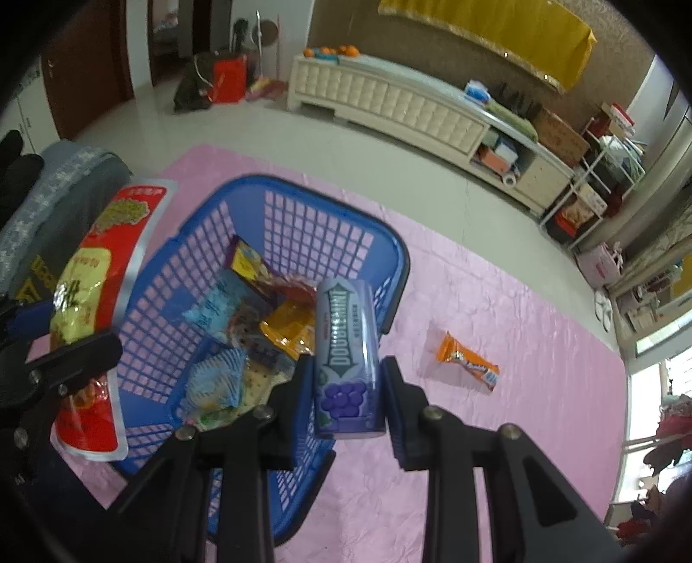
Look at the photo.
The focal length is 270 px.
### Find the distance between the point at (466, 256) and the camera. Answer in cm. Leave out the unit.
37.4

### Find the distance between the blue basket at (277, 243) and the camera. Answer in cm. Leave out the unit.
25.7

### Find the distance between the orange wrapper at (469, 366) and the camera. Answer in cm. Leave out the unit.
27.0

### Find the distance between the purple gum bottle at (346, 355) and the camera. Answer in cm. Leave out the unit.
10.3

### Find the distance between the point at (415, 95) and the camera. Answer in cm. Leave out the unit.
98.1

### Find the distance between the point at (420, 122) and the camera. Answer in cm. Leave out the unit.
110.1

